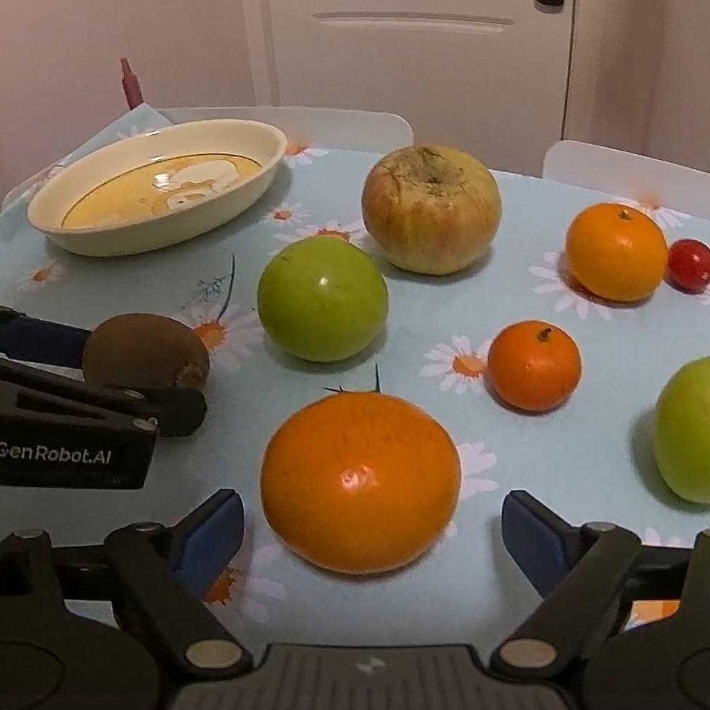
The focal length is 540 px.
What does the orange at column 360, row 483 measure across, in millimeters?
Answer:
Roughly 57mm.
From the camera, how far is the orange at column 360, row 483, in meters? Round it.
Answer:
0.14m or so.
